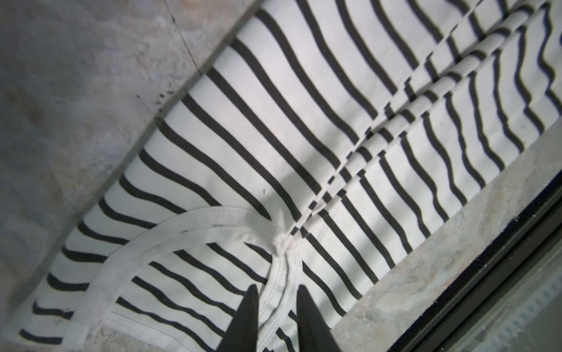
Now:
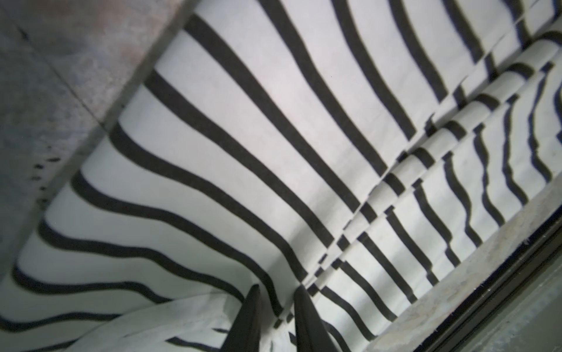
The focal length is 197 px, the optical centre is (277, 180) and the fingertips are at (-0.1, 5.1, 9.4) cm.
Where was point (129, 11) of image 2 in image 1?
[226, 9]
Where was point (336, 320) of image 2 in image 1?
[341, 259]
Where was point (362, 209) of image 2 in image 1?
[360, 148]
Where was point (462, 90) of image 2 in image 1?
[433, 67]
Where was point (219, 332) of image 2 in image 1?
[249, 247]
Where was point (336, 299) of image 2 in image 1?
[341, 237]
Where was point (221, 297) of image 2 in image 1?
[254, 215]
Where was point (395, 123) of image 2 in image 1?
[380, 82]
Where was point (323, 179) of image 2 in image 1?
[330, 121]
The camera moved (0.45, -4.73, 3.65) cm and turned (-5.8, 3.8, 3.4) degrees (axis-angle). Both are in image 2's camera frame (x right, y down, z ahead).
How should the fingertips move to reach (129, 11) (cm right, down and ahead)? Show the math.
Match in image 1: (226, 9)
Lens distortion: small
Without the rotation = (226, 9) rotated by (5.8, -3.8, -3.4) degrees = (194, -30)
Parallax in x = 194 - 129 = 65 px
Pixels from centre = 194 - 277 = -83 px
Depth = (focal length × move right - pixels from centre × move ahead) / parallax = (197 × 0.45 - (-83) × 3.65) / 65 = (88.65 - (-302.95)) / 65 = 391.6 / 65 = 6.0 cm
Right of the camera ≈ -4.5 cm
Down from the camera ≈ -4.8 cm
From the fingertips = (right, down, depth) - fingertips = (-4.5, -4.8, 6.0) - (-0.1, 5.1, 9.4) = (-4.4, -9.9, -3.4) cm
If I closed now, would that point be between the fingertips? no
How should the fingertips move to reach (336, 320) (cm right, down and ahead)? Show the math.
Match in image 1: (341, 259)
Lens distortion: small
Without the rotation = (341, 259) rotated by (5.8, -3.8, -3.4) degrees = (329, 232)
Parallax in y = 232 - 320 = -88 px
Pixels from centre = 232 - 180 = 52 px
Depth = (focal length × move down - pixels from centre × move ahead) / parallax = (197 × (-4.73) - 52 × 3.65) / (-88) = (-931.81 - 189.8) / (-88) = -1121.61 / (-88) = 12.7 cm
Right of the camera ≈ 3.8 cm
Down from the camera ≈ 8.5 cm
From the fingertips = (right, down, depth) - fingertips = (3.8, 8.5, 12.7) - (-0.1, 5.1, 9.4) = (3.9, 3.4, 3.3) cm
If I closed now, would that point be between the fingertips? no
